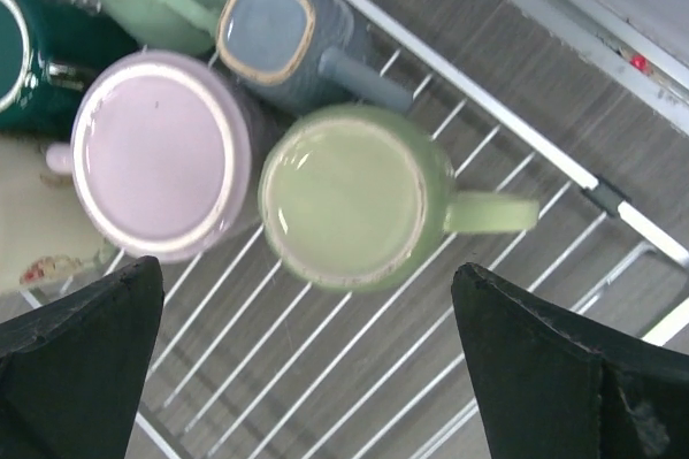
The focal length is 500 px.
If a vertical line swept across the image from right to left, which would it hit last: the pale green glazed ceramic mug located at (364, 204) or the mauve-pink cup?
The mauve-pink cup.

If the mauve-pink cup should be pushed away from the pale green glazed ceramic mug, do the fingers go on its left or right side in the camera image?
Right.

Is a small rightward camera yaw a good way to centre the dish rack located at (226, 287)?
No.

